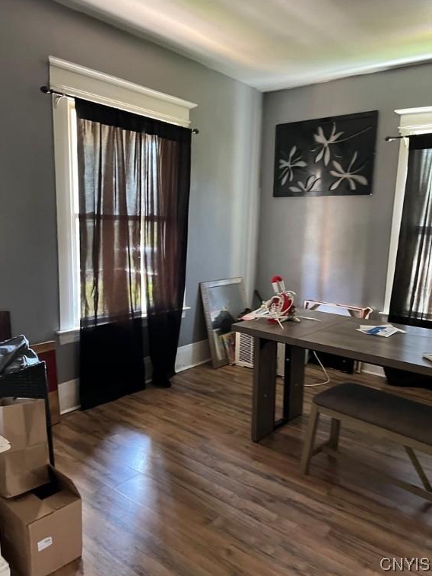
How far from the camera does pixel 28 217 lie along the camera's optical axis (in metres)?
2.62

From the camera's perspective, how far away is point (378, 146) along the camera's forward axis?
12.2ft

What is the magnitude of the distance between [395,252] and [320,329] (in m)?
1.62

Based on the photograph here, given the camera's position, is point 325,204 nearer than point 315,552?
No

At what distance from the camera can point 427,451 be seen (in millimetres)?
1879

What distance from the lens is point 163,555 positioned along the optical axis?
173 cm

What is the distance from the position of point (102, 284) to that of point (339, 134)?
2547 mm

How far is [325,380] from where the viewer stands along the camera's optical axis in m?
3.74

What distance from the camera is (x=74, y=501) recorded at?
1670 mm

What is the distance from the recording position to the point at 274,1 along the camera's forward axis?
2549 millimetres

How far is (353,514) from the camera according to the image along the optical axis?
201cm

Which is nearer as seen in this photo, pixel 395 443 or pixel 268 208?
pixel 395 443

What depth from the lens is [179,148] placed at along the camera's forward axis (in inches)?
136

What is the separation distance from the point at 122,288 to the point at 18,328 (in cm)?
76

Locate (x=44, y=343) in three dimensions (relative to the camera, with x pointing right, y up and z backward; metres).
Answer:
(-1.12, -0.36, -2.77)

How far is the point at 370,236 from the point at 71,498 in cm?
321

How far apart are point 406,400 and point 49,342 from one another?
2.18m

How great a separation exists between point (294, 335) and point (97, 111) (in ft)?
6.36

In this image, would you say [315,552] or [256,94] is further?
[256,94]

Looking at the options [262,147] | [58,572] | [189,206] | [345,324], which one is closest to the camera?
[58,572]

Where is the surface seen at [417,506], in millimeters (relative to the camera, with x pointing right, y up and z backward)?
(990, -1074, -2093)

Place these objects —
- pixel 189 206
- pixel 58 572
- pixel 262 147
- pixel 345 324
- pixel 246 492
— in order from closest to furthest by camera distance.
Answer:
pixel 58 572
pixel 246 492
pixel 345 324
pixel 189 206
pixel 262 147

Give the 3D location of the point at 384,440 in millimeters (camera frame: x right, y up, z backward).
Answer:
(1084, -979, -2738)
